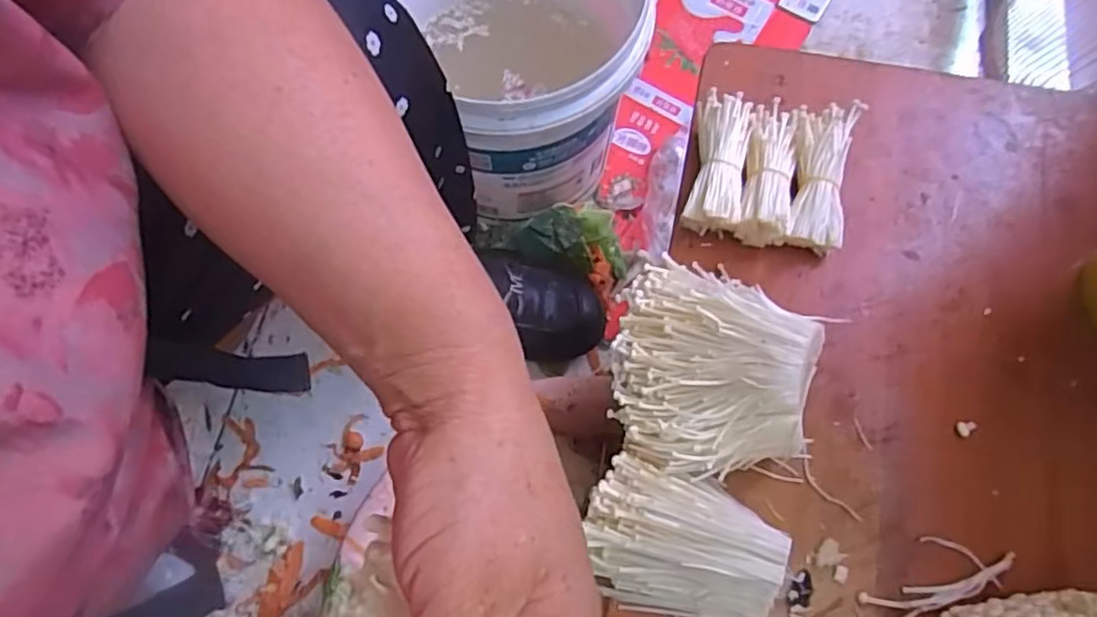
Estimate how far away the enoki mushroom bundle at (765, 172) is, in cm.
49.9
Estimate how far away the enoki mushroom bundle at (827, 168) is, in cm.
49.5
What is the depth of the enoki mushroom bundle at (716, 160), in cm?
50.5
